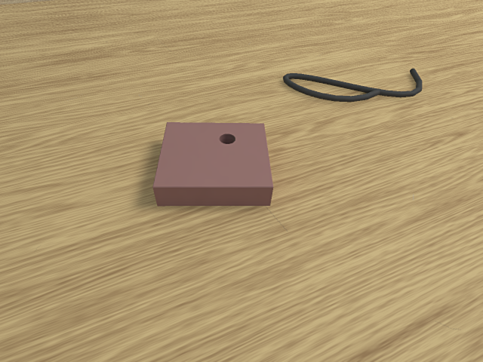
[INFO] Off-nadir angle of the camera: 44 deg
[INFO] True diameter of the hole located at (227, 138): 14 mm
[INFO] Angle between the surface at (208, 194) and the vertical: 0 deg
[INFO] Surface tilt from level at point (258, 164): 0 deg
